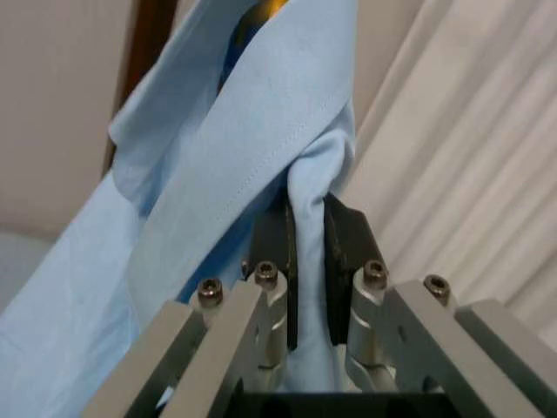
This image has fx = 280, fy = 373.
* **viewer distance to the point at <337, 126> (millimeters):** 120
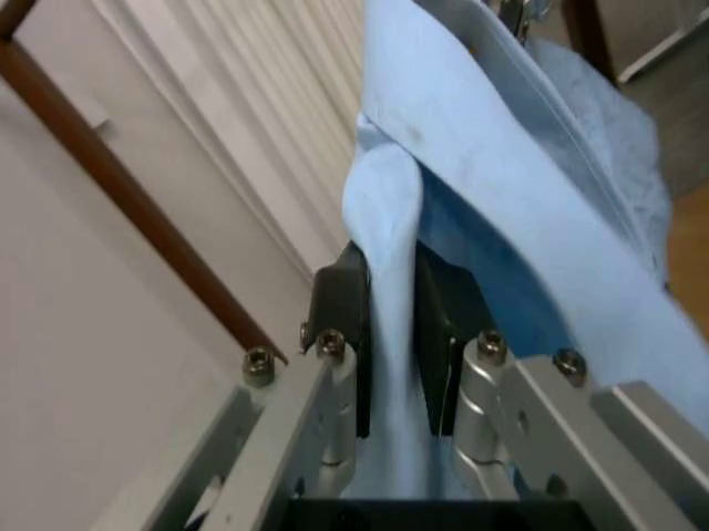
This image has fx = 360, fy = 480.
* **viewer distance to the point at <122, 383> (millimeters):** 583
